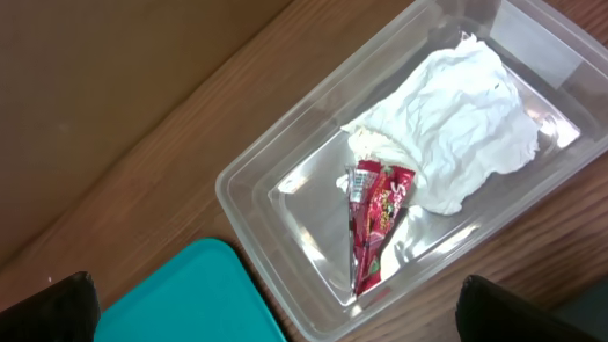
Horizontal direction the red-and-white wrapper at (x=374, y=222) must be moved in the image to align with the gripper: left.
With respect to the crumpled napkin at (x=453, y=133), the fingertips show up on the left side of the frame.
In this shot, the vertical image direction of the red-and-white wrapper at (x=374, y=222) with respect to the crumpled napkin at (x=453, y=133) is down.
